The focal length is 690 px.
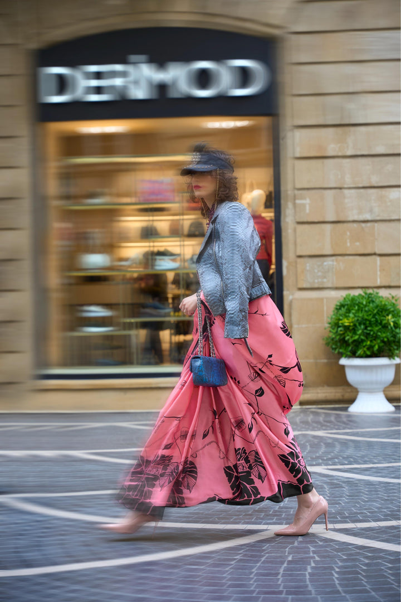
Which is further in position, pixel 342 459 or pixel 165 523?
pixel 342 459

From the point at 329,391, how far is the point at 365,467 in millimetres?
3063

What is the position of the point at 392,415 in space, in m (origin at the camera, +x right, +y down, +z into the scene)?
(1.97, 1.17, 7.13)

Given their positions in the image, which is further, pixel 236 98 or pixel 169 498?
pixel 236 98

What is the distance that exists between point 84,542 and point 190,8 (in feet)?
21.5

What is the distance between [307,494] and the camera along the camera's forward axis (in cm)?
346

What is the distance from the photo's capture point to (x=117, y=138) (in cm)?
855

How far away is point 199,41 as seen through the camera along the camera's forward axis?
8164 mm

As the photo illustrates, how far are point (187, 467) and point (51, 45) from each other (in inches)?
252

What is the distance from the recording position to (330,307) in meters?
7.96

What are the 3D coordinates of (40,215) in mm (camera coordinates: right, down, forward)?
(-1947, -1036, 8477)

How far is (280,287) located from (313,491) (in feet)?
15.7

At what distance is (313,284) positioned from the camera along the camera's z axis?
8031 millimetres

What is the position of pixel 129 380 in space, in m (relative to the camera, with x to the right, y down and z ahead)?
(-0.85, 0.95, 8.28)

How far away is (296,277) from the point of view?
8039 millimetres

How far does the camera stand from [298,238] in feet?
26.3

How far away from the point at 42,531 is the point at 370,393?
467 cm

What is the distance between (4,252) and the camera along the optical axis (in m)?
8.24

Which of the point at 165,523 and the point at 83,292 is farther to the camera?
the point at 83,292

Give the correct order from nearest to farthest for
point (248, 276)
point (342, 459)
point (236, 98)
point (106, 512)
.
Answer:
1. point (248, 276)
2. point (106, 512)
3. point (342, 459)
4. point (236, 98)

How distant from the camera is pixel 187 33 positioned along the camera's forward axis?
26.8 feet

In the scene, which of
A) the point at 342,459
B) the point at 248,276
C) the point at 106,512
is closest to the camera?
the point at 248,276

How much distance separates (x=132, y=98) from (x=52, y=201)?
1.59 meters
